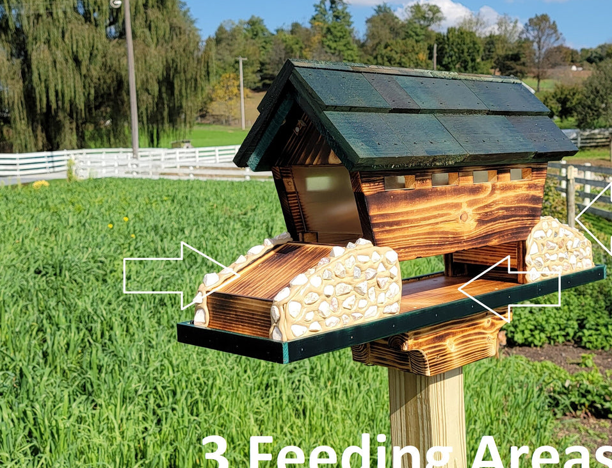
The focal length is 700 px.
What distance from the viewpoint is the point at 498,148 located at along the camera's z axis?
5.59 feet

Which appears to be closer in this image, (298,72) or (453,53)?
(298,72)

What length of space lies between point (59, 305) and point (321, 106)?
171 inches

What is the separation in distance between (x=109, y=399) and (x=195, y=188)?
502 inches

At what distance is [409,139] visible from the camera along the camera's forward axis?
4.98 ft

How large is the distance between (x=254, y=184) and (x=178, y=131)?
13.6 m

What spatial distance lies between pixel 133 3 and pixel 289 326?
29.9 m

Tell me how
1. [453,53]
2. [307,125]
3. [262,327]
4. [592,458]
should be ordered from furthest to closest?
[453,53], [592,458], [307,125], [262,327]

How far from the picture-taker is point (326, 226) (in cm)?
175

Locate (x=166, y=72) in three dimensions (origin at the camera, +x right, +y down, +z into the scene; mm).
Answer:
(-5765, -6674, 28756)

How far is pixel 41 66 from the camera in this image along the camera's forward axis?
25971 mm

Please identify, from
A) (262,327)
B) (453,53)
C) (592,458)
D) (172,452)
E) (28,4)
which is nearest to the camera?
(262,327)

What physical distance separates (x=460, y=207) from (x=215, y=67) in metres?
28.9

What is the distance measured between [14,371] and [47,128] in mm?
27926

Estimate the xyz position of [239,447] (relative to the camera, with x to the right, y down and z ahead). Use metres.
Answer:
(-0.33, 1.04, 3.40)

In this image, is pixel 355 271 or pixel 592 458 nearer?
pixel 355 271

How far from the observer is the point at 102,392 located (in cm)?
387

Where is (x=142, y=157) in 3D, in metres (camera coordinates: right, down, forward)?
(-7.06, -3.31, 30.07)

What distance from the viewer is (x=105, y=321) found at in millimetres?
5033

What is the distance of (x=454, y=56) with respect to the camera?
202 ft

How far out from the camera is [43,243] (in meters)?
8.15

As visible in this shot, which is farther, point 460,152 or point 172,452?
point 172,452

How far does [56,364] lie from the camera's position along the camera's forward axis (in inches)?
170
